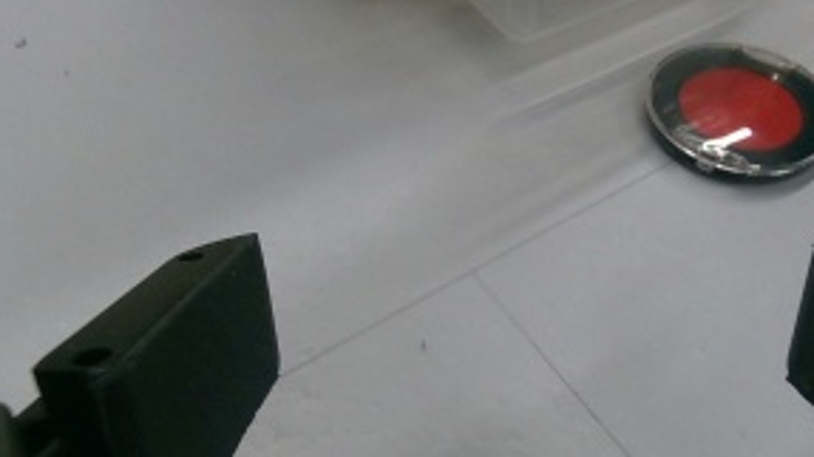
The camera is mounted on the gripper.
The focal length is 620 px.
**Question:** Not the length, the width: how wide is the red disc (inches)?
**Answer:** Probably around 1.6 inches.

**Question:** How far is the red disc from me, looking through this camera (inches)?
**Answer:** Around 8.0 inches.

